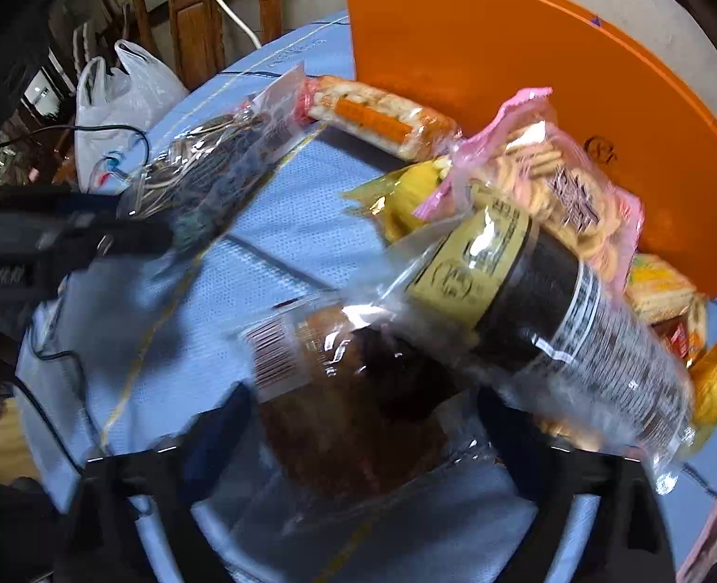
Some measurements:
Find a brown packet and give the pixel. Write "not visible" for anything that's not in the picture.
[346, 368]
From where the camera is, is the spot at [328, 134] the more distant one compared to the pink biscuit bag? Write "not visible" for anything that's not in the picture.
Yes.
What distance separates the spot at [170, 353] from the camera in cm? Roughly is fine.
14
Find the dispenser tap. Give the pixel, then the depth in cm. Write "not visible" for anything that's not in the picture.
not visible
